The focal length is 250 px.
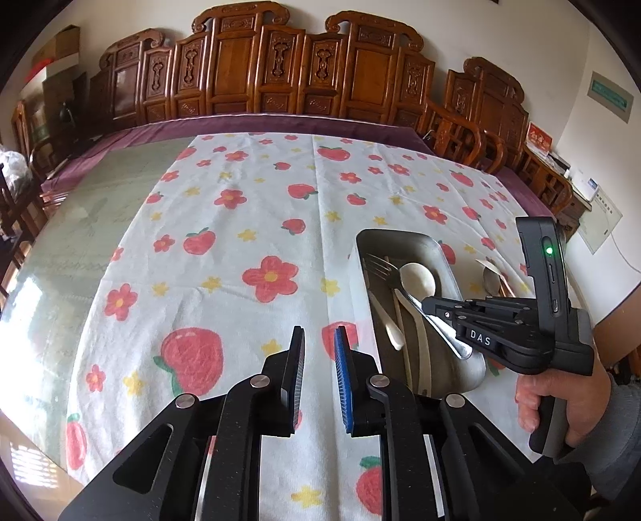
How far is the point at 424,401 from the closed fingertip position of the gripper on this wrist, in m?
0.070

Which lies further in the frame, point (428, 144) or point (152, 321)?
point (428, 144)

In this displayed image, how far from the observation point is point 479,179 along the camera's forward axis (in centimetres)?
63.2

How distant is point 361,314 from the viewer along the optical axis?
0.817 feet

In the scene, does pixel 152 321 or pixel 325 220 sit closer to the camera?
pixel 152 321

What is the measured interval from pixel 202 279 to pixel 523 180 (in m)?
1.839

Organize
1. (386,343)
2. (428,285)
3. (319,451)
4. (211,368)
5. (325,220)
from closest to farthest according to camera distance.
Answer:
(319,451) → (211,368) → (386,343) → (428,285) → (325,220)

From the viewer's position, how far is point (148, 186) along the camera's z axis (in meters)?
0.400

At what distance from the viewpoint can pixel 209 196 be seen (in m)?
0.391

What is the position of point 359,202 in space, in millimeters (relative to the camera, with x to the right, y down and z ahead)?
(70, -125, 424)

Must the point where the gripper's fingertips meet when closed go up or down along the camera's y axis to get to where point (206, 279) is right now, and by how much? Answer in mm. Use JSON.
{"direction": "up", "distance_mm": 26}

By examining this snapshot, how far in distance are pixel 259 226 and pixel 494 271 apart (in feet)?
1.268

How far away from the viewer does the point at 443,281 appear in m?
0.288

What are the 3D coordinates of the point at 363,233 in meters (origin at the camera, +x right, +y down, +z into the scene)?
(0.053, -0.048, 0.295)

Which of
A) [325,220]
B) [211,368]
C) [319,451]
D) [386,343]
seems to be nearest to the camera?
[319,451]

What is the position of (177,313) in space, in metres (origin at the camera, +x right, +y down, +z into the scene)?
(-0.169, 0.048, 0.254)

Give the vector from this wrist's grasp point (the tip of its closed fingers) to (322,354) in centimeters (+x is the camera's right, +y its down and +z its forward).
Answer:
(0.3, 5.2, 12.0)

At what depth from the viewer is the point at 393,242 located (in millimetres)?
315

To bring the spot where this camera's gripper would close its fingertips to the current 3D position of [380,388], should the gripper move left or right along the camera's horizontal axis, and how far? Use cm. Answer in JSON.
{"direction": "right", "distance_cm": 2.0}

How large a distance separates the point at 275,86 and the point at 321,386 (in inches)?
51.10

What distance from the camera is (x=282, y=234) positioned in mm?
353

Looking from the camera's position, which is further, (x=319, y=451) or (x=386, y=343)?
(x=386, y=343)

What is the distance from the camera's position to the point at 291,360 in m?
0.095

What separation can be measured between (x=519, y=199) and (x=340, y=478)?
1228mm

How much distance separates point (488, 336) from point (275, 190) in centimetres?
39.2

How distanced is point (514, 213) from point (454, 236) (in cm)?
35.3

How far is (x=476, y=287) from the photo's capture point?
0.341 metres
